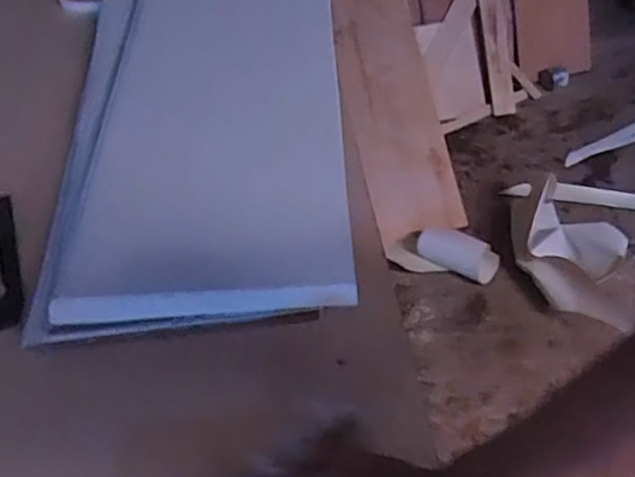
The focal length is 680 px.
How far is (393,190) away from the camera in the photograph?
1.840m

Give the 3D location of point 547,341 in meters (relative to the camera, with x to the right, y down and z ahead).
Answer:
(0.543, 0.243, 1.570)

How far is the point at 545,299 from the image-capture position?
1.620 meters

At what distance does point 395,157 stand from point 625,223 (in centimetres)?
67.2

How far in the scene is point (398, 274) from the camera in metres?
1.728

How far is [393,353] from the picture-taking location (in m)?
0.701

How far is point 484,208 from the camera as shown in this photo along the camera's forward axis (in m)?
1.906

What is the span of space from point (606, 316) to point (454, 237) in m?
0.416

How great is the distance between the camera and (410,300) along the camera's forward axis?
1.689 meters

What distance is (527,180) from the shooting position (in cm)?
199.2

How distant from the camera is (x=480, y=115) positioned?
7.044 feet

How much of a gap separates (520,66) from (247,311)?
78.63 inches

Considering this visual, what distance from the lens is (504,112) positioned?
7.118ft

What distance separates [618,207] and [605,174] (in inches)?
5.59

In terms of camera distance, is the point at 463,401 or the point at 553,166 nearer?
the point at 463,401

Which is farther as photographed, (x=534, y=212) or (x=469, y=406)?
(x=534, y=212)

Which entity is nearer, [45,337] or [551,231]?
[45,337]

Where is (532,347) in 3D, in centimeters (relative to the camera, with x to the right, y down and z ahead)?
(50.5, 25.6, 156.8)

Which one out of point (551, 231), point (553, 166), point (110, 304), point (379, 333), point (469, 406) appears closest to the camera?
point (110, 304)

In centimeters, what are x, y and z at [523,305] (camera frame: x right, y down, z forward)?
(50.0, 16.2, 161.9)

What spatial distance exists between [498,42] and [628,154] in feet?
1.825

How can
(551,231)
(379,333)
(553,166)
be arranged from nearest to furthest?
(379,333), (551,231), (553,166)

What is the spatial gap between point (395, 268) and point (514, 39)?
3.365ft
